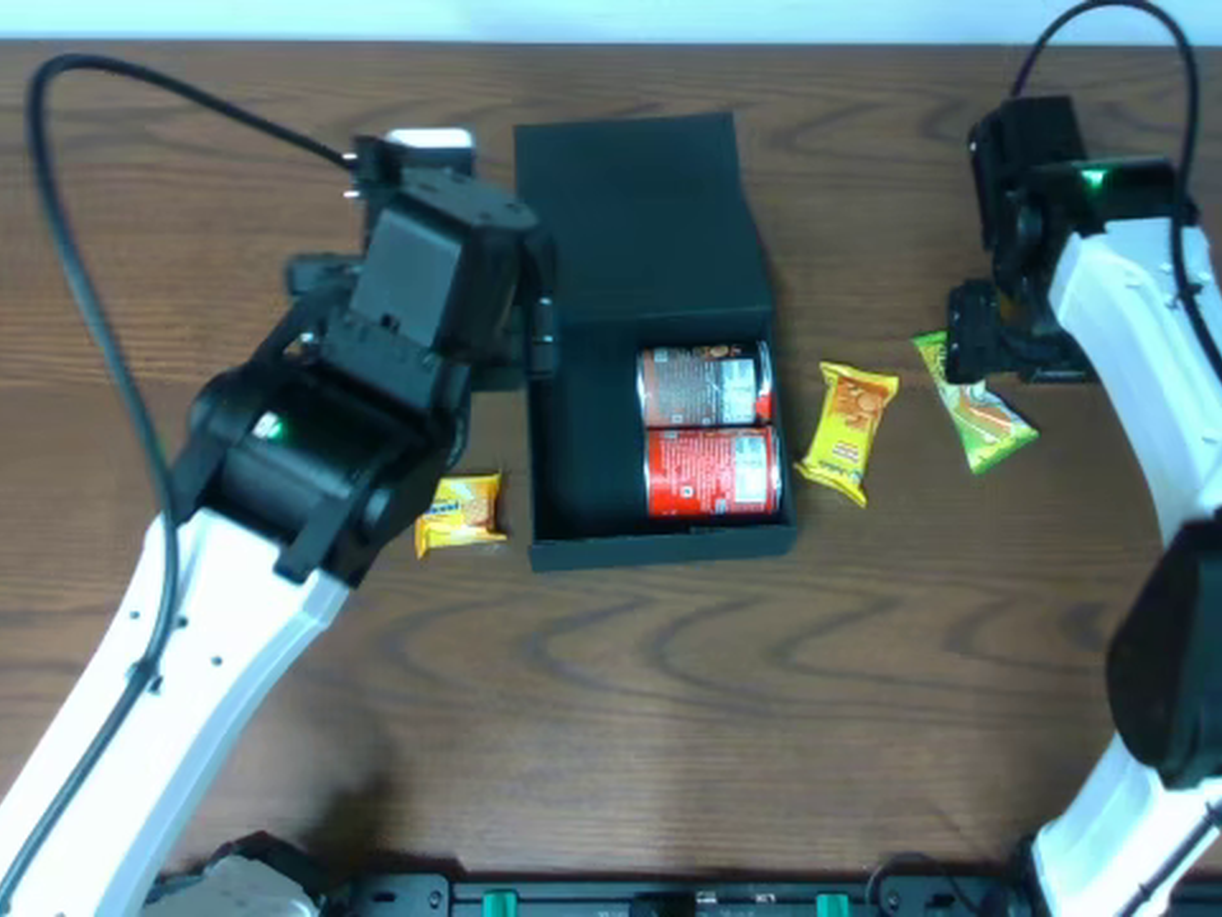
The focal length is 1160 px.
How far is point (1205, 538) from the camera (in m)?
0.452
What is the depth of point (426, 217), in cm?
43.5
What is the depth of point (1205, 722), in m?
0.478
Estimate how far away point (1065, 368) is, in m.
0.749
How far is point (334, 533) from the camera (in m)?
0.409
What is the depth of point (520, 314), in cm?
58.1
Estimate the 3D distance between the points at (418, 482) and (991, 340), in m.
0.461
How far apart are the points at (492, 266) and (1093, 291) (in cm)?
29.6
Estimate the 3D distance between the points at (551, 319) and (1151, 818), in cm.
38.2
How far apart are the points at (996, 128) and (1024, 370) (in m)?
0.159
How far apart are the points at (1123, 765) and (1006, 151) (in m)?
0.348
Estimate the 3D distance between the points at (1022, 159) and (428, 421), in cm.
39.1
